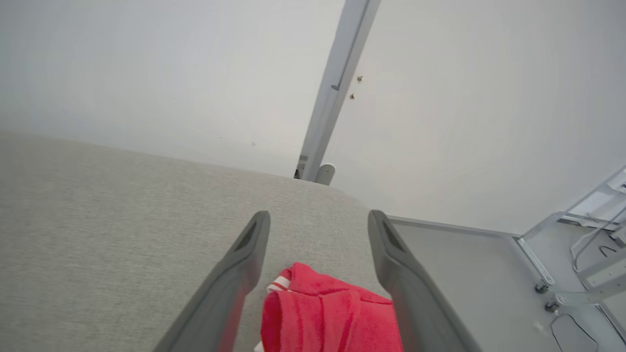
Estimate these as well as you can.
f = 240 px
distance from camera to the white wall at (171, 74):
411 millimeters
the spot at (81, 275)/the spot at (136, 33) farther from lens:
The spot at (136, 33)
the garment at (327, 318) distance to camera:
216 millimeters
